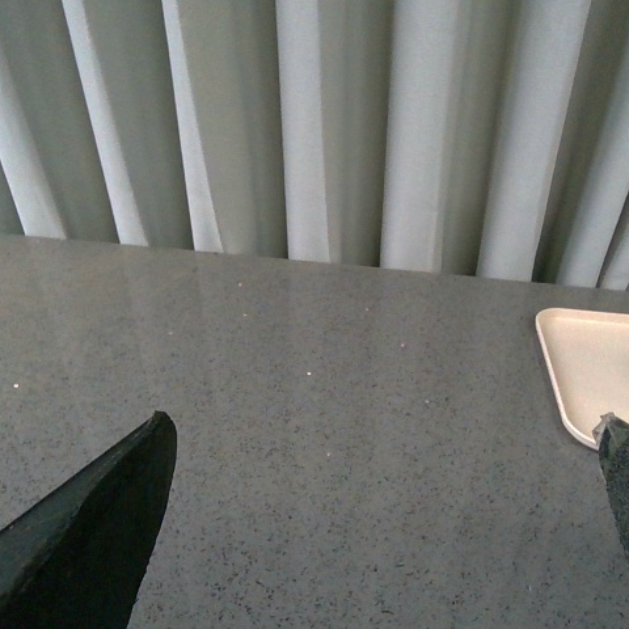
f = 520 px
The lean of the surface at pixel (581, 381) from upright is 90 degrees.
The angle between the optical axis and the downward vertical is 59 degrees.
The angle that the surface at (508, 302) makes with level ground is 0 degrees.
